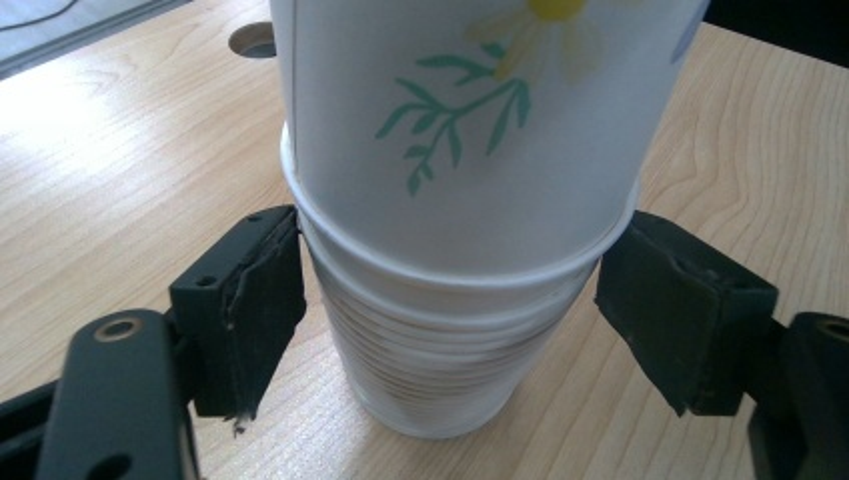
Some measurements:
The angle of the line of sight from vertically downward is 36 deg.
